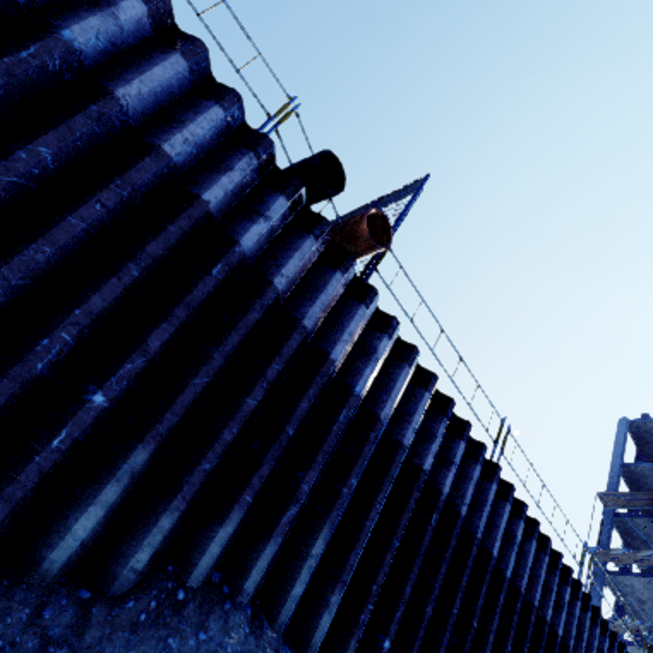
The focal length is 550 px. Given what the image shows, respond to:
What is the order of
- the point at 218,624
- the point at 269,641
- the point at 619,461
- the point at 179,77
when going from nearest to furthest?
the point at 218,624 → the point at 269,641 → the point at 179,77 → the point at 619,461

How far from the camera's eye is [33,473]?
150 inches

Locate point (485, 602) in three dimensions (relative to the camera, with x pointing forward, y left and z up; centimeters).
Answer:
(721, -229, -396)

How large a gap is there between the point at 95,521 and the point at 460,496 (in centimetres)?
485

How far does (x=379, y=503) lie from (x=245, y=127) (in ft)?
14.0

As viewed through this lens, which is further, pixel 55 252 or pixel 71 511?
pixel 55 252

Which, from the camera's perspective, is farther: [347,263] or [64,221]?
[347,263]

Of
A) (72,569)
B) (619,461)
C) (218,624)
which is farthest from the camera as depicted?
(619,461)

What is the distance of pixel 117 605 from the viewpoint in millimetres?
3836

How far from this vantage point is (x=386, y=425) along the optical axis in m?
6.58

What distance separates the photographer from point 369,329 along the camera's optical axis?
6.73 m

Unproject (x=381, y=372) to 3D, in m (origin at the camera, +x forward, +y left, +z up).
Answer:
(6.72, -0.71, -0.61)

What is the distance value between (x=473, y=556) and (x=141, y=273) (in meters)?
5.51

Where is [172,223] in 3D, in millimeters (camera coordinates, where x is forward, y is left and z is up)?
(5012, 1289, 833)

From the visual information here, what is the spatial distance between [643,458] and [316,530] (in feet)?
136

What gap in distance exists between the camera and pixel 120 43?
5.22m

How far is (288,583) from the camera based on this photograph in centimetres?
498

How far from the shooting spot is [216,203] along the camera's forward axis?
17.8 feet

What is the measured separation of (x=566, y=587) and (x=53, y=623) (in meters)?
8.41

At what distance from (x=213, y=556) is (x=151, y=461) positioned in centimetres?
95

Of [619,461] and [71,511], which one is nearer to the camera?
[71,511]

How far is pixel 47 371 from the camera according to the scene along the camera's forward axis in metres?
4.08

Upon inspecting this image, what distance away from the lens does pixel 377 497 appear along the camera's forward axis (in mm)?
5997
